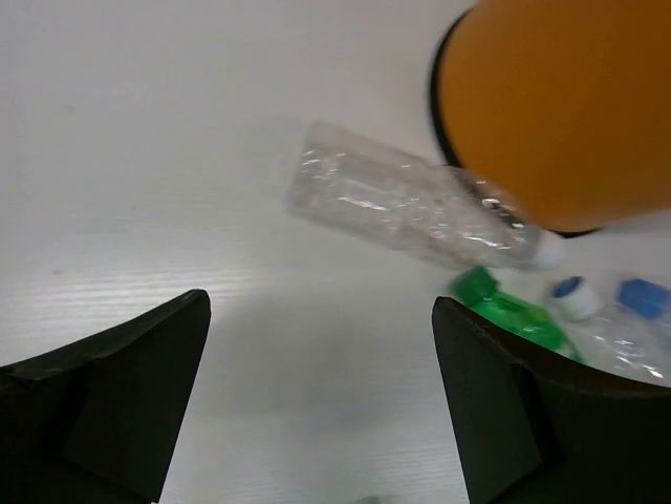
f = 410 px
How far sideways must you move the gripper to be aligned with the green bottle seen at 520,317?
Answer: For the green bottle seen at 520,317: 14 centimeters to the right.
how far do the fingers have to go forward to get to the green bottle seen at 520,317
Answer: 8 centimeters along the approach axis.
